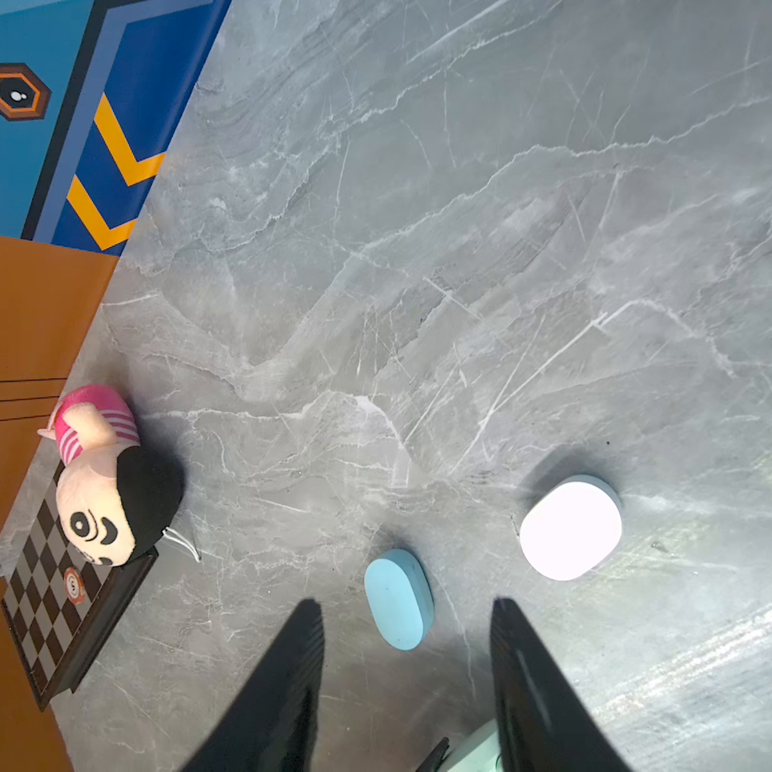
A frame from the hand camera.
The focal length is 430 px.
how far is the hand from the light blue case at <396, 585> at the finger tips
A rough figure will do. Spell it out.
twenty-two centimetres
